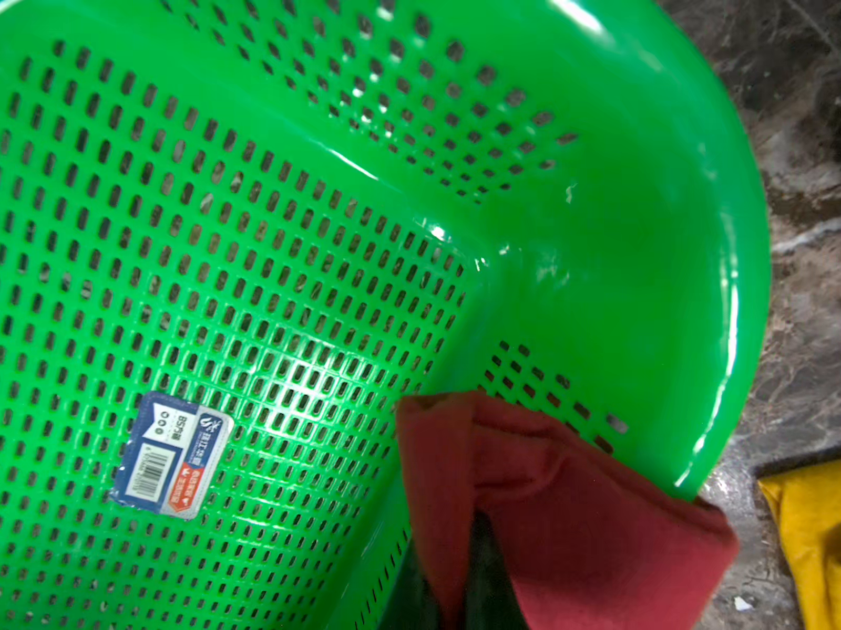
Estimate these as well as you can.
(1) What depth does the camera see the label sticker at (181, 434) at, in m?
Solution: ~0.159 meters
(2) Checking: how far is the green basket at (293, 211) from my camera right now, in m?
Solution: ~0.141 meters
